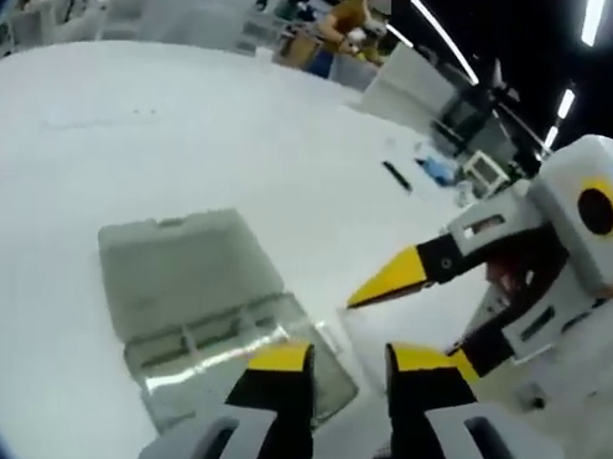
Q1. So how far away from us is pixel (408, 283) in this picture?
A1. Pixel (408, 283) lies at roughly 0.128 metres from the camera.

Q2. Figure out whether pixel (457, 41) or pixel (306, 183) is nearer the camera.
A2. Pixel (306, 183) and pixel (457, 41) differ in depth, and the closer of them is pixel (306, 183).

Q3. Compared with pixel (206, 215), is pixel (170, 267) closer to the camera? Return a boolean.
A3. true

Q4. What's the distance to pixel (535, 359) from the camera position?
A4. The camera depth at pixel (535, 359) is 1.542 metres.

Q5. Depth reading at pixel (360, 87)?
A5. The distance between the camera and pixel (360, 87) comes out to 1.401 metres.

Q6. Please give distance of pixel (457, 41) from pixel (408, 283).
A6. In the real scene, pixel (457, 41) and pixel (408, 283) are separated by 5.076 metres, point to point.

